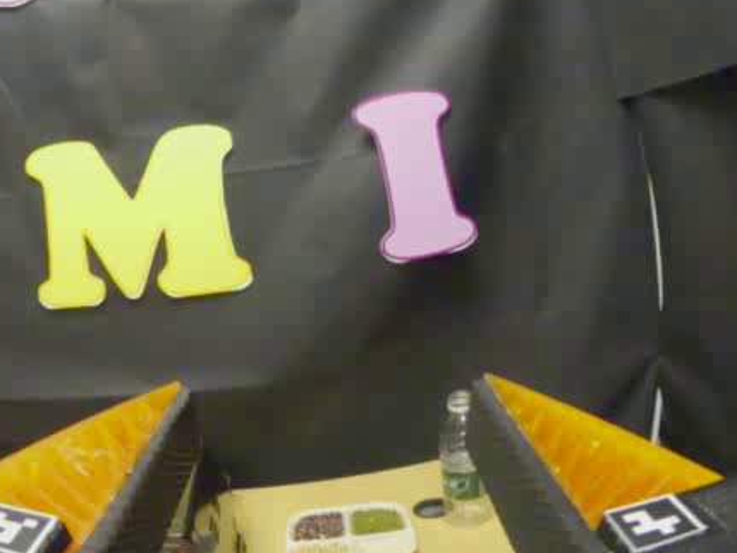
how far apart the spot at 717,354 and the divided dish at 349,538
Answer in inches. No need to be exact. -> 27 in
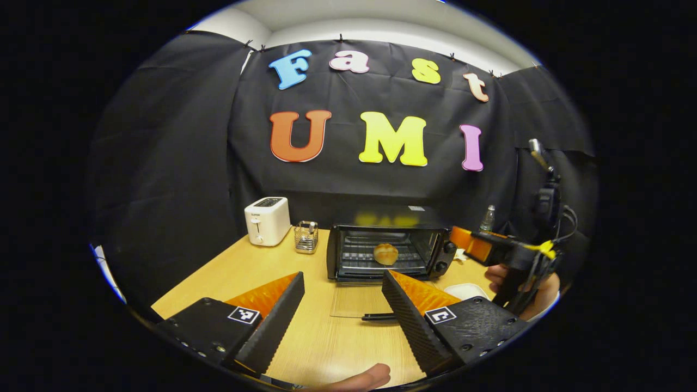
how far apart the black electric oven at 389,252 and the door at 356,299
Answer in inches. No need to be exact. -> 6 in
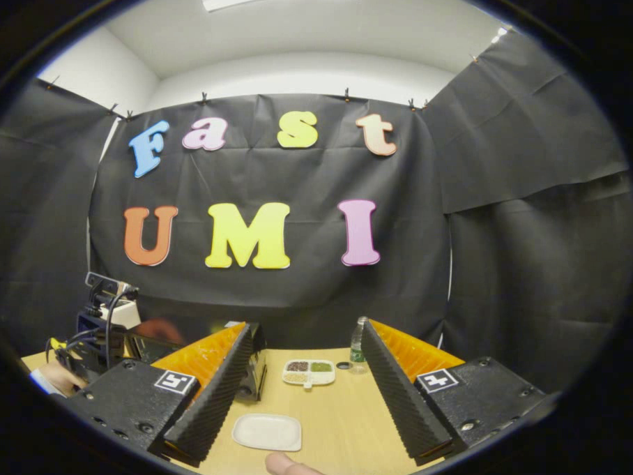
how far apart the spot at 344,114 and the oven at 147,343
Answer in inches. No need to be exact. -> 54 in
